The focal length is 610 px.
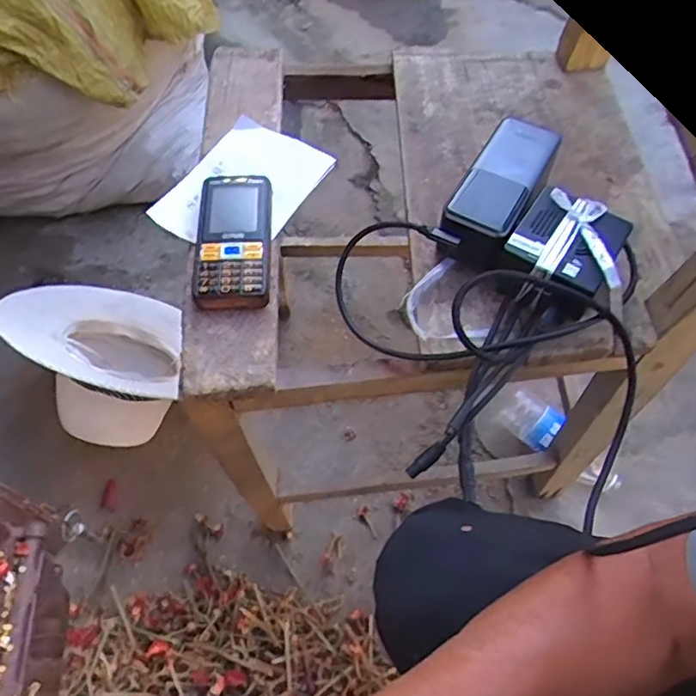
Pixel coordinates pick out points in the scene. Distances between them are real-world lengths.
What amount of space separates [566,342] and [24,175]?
0.895 m

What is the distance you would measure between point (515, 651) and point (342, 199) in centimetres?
86.4

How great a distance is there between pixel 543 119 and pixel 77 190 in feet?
2.669

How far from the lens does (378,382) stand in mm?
457

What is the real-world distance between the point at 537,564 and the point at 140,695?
0.498 m

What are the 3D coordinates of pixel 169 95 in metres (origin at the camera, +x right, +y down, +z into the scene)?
(-0.298, -0.421, 1.012)

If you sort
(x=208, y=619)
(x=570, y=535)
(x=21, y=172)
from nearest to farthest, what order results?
(x=570, y=535) < (x=208, y=619) < (x=21, y=172)

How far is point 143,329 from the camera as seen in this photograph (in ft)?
2.979

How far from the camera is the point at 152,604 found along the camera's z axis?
2.487ft

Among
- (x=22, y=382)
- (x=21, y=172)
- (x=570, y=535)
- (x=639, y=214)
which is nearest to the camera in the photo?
(x=570, y=535)

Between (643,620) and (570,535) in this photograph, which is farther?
(570,535)

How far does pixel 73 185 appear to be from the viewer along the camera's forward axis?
1023 mm

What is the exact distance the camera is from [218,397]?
17.24 inches

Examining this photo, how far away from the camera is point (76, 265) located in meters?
1.028

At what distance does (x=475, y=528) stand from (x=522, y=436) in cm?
48.5

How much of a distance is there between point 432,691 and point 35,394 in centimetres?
77.2

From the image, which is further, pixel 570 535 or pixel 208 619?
pixel 208 619

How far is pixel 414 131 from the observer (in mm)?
543

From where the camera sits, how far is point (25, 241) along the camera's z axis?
1.049 meters

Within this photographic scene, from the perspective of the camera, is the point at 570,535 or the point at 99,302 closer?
the point at 570,535

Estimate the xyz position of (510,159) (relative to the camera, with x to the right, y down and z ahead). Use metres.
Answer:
(0.121, -0.141, 0.451)

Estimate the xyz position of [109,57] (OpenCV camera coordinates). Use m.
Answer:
(-0.309, -0.377, 0.786)

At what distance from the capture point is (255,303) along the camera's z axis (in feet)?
1.488
